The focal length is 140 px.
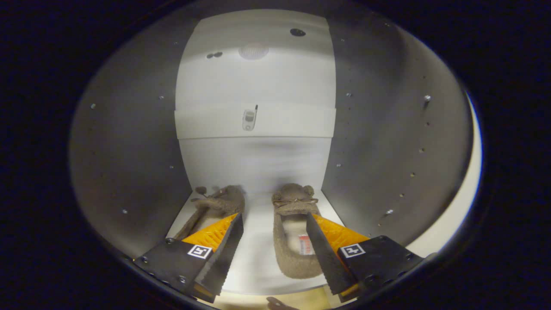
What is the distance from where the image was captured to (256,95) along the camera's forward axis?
236 millimetres

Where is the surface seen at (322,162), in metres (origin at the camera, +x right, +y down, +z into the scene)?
(0.098, 0.004, 0.315)

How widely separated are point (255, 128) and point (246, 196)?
0.596 feet

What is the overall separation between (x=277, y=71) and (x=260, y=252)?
36.0 cm

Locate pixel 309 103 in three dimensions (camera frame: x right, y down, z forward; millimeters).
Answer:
(60, -128, 254)

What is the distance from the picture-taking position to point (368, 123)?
17.2cm

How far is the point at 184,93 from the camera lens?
0.682 feet

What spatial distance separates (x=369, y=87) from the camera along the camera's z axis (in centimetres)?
14.9

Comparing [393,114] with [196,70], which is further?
[196,70]

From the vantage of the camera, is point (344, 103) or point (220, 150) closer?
point (344, 103)

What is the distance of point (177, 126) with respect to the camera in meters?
0.235

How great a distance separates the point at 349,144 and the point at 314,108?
106 mm

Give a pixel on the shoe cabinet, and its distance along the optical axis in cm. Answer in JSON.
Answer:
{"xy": [387, 142], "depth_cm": 14.0}

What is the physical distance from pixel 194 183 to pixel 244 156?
6.39 inches

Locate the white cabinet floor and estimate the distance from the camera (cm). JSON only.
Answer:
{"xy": [258, 258], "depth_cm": 16.0}

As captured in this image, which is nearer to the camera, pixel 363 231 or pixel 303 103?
pixel 363 231

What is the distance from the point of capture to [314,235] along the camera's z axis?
0.110 meters

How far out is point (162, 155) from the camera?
196mm

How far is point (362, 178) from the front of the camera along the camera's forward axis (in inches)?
7.64
